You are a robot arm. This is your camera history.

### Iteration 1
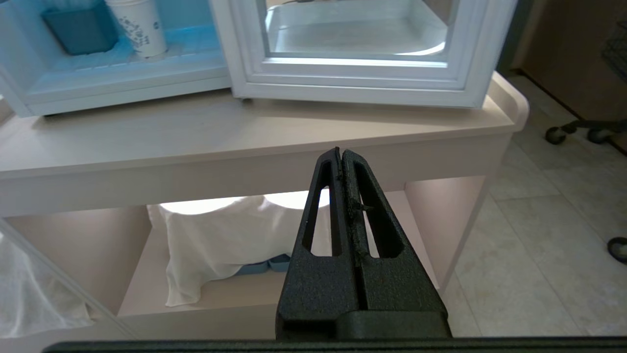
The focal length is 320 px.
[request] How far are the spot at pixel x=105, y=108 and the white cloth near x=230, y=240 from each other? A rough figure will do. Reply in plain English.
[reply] Roughly 37 centimeters in a straight line.
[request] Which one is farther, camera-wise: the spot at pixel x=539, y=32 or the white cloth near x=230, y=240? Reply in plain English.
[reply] Looks like the spot at pixel x=539, y=32.
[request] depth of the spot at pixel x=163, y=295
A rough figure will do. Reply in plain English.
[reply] Its depth is about 82 centimeters.
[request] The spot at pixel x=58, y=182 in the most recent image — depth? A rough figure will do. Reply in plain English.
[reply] Somewhere near 46 centimeters.

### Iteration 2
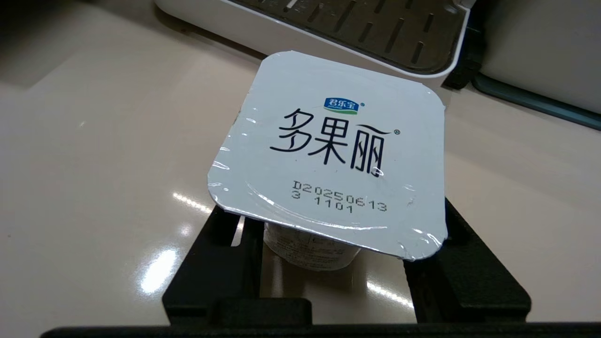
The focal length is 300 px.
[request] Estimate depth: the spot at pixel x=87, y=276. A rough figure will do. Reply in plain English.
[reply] Looks like 12 centimeters.
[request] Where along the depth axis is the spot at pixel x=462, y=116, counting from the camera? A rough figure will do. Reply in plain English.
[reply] 19 centimeters or so.
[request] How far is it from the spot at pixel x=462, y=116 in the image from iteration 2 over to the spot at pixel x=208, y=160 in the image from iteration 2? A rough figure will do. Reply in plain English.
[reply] Best guess: 15 centimeters.
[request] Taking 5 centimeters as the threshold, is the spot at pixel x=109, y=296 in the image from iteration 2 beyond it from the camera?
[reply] Yes.
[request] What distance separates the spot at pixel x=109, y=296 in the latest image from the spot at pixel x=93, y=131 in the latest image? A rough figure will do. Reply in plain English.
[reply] Roughly 8 centimeters.
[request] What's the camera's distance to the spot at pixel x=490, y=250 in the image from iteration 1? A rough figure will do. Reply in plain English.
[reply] About 128 centimeters from the camera.
